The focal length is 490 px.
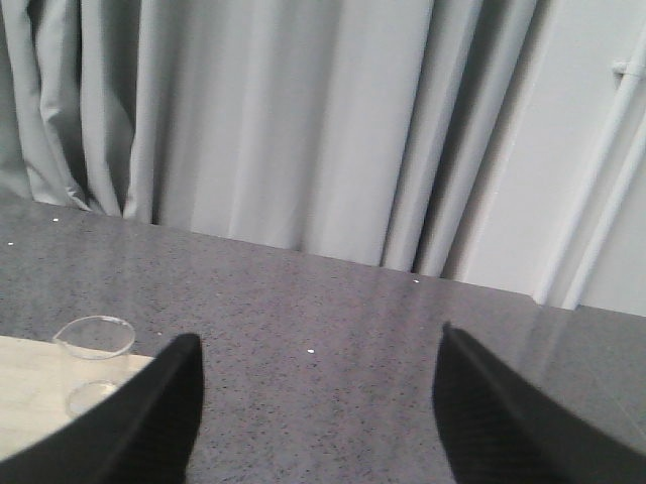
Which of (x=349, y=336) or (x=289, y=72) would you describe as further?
(x=289, y=72)

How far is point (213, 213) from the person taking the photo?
2.449 ft

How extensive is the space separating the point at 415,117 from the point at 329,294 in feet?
0.901

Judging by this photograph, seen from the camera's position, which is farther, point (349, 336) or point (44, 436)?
point (349, 336)

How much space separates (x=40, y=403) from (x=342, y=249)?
46.9 centimetres

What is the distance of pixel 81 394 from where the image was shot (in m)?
0.371

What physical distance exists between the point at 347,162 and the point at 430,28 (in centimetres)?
20.5

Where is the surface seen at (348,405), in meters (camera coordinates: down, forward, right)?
(0.162, 0.459, 0.021)

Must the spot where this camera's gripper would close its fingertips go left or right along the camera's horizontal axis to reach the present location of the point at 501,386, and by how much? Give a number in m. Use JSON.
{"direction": "right", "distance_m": 0.030}

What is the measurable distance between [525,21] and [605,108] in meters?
0.161

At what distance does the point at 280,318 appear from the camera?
0.570m

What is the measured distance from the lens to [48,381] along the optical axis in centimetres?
38.6

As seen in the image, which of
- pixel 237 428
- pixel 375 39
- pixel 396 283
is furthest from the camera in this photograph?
pixel 396 283

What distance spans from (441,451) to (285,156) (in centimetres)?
43.1

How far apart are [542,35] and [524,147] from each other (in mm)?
145

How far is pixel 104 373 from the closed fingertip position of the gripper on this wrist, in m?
0.293

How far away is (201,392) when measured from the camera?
105 mm

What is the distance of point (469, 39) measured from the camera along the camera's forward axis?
0.652 m

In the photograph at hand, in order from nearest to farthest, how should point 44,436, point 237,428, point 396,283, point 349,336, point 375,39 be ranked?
point 44,436, point 237,428, point 349,336, point 375,39, point 396,283

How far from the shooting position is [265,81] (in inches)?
25.72

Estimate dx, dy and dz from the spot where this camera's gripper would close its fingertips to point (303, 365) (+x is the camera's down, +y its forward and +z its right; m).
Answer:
(0.104, 0.382, -0.024)

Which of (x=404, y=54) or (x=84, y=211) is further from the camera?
(x=84, y=211)

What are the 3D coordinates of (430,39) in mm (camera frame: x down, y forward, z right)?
(-252, 655, 137)

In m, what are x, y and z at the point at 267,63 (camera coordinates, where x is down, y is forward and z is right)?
(-0.219, 0.644, -0.076)

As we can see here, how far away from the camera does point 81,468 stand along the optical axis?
0.064 metres

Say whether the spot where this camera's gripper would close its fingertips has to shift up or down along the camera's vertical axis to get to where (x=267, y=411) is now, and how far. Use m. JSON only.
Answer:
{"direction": "down", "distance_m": 0.125}

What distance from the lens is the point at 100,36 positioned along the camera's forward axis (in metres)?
0.617
